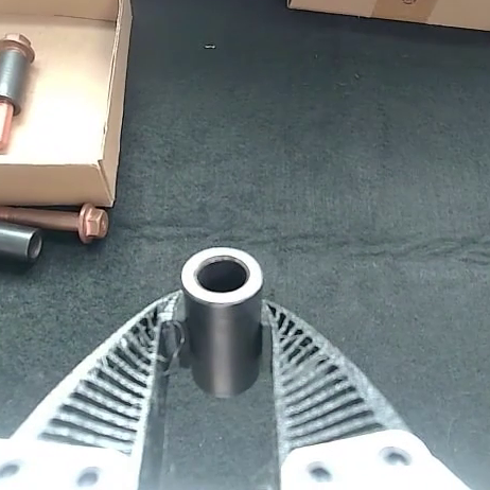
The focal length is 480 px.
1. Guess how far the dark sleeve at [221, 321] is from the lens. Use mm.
111mm.
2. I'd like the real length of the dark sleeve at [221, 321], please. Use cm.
close to 4.0cm
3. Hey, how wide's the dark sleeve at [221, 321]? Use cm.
roughly 1.9cm
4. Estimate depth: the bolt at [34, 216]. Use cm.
25.2cm, roughly.
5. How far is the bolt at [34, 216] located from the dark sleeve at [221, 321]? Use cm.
About 17.7cm, straight-line.
